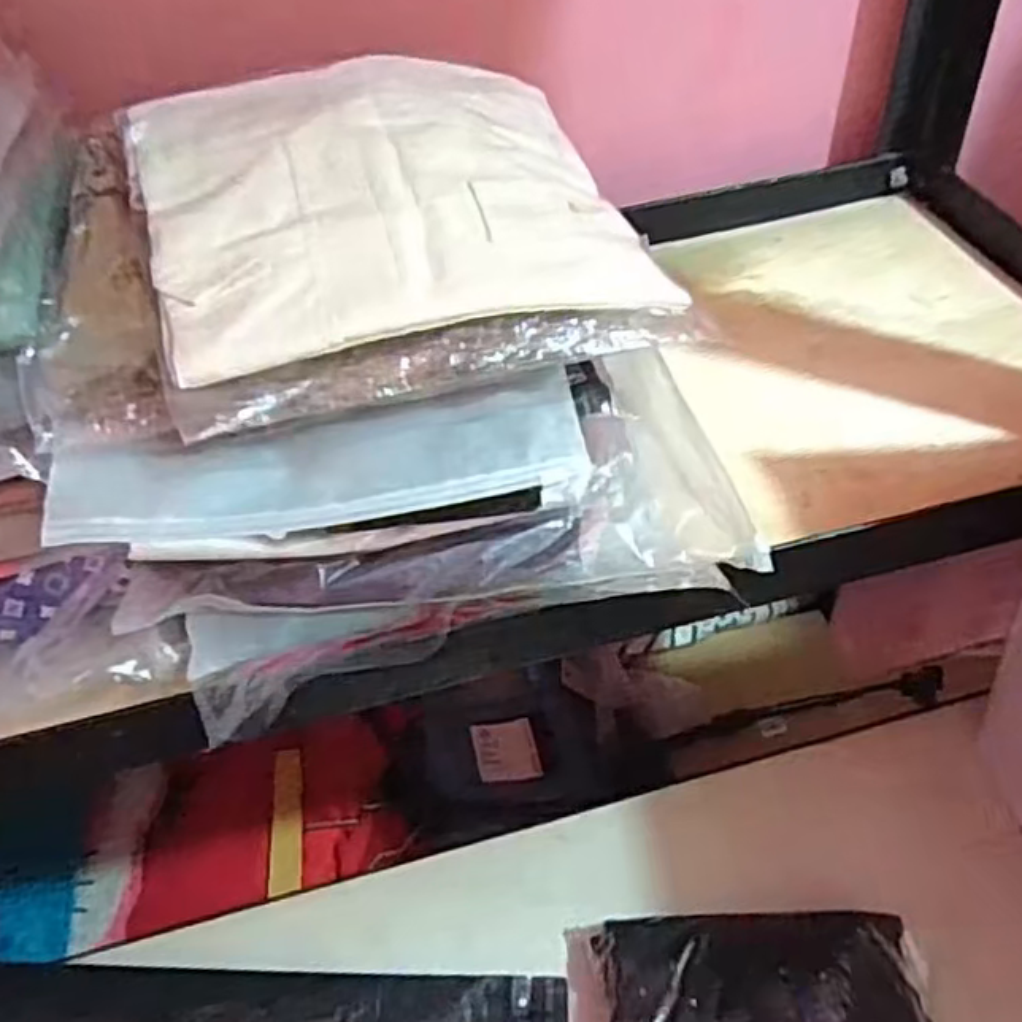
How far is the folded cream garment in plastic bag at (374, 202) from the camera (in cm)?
48.4
